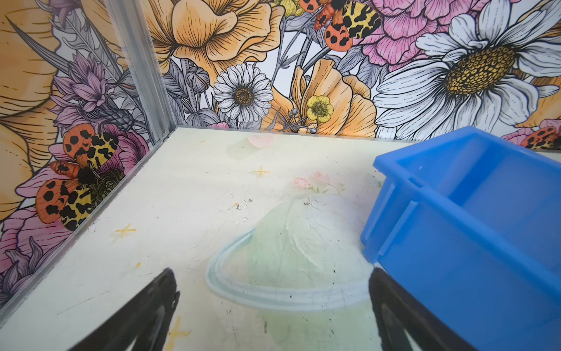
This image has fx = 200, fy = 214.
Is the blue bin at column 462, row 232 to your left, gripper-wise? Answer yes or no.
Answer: No.
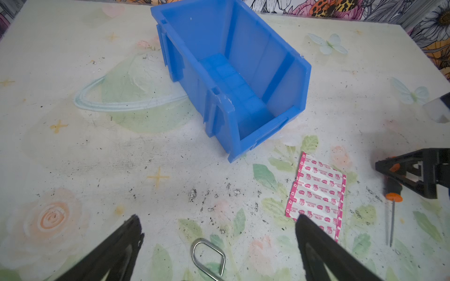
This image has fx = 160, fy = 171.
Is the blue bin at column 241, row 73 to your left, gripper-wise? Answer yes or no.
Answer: No.
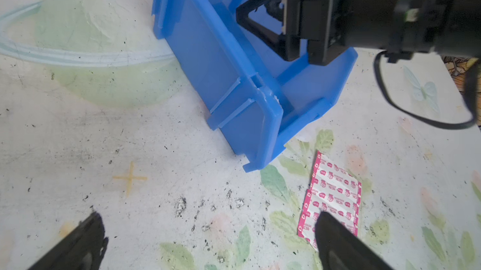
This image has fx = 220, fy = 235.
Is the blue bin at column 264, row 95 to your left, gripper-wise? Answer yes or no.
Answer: No.
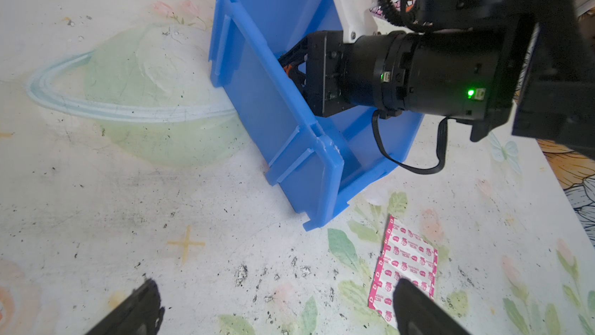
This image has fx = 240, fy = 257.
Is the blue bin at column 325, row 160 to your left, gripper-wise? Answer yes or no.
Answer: No.
